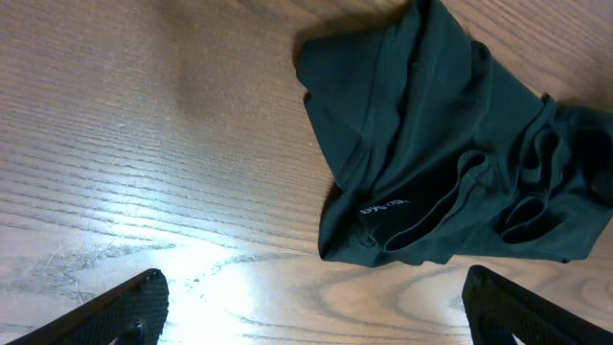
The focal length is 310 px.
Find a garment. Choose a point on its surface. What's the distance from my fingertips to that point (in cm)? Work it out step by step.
Where the fingertips would meet: pixel (305, 283), depth ≈ 9.5 cm
Garment: pixel (469, 163), depth ≈ 30.0 cm
Forward = object depth - fingertip depth = 30.0 - 9.5 = 20.5 cm
Right of the fingertips ≈ 15.7 cm
Down from the fingertips ≈ -4.3 cm
Distance = sqrt(forward^2 + right^2 + down^2) = sqrt(20.5^2 + 15.7^2 + (-4.3)^2) = 26.2 cm
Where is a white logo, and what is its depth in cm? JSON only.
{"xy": [374, 209], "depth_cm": 28.7}
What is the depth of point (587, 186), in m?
0.361
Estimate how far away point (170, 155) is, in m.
0.226
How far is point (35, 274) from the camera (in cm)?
21.4
